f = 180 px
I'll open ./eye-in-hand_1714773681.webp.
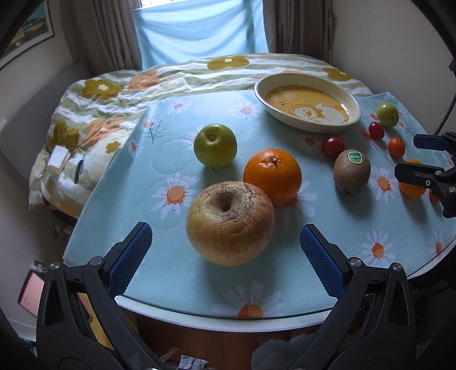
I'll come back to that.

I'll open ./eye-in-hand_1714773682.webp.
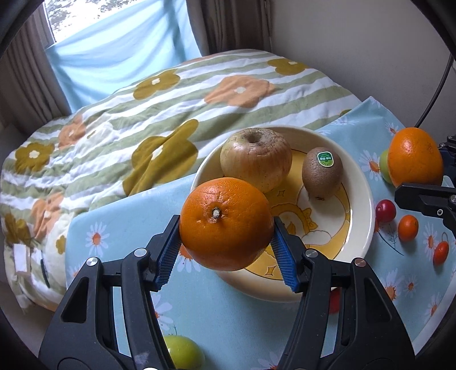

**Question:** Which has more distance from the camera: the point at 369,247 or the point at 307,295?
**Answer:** the point at 369,247

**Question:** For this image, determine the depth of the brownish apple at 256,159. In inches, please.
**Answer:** 5.9 in

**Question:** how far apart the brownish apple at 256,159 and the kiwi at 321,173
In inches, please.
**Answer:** 3.0 in

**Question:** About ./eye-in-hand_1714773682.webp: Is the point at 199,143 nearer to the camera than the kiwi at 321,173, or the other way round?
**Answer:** the kiwi at 321,173

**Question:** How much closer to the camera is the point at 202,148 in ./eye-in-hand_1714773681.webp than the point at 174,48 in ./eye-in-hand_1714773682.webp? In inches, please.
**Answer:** 33.3 in

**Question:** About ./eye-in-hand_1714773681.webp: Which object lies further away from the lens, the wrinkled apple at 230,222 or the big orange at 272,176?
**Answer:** the big orange

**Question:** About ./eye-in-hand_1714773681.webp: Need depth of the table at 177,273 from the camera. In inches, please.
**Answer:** 5.8 in

